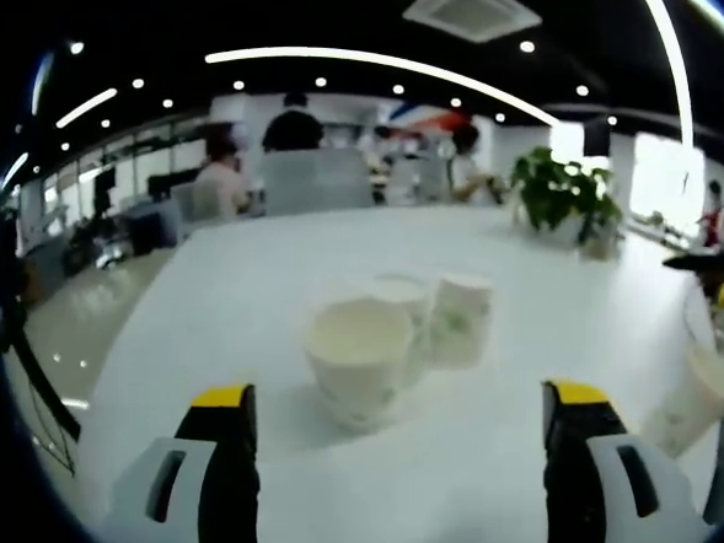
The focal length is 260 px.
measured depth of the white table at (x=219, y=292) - 15 inches.
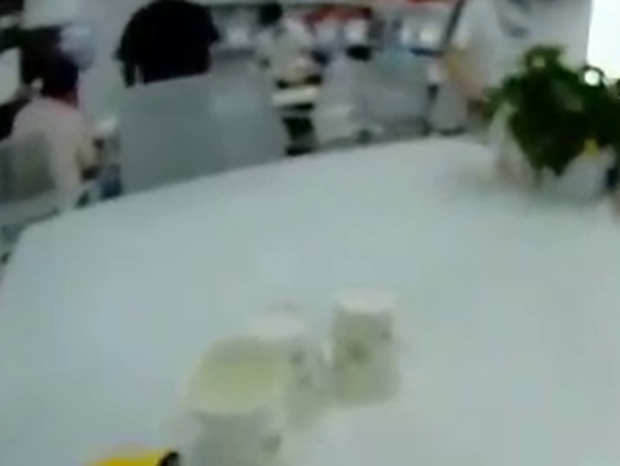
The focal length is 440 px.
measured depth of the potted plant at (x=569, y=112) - 25 inches.
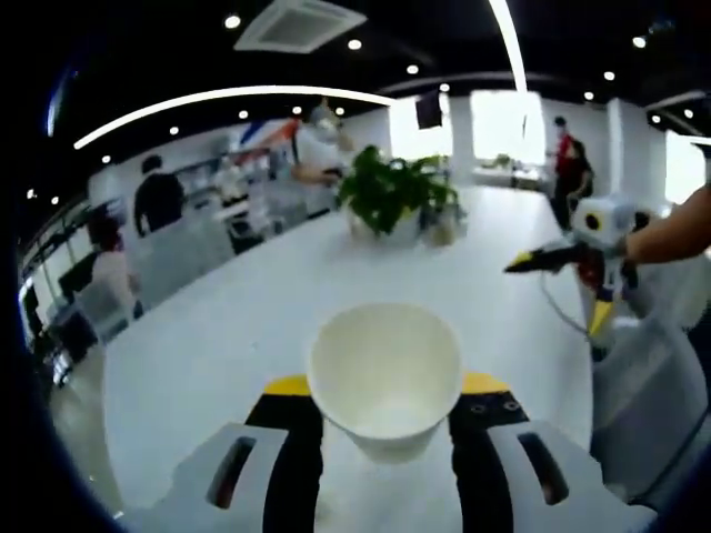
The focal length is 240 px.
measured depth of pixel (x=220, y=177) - 121 inches.
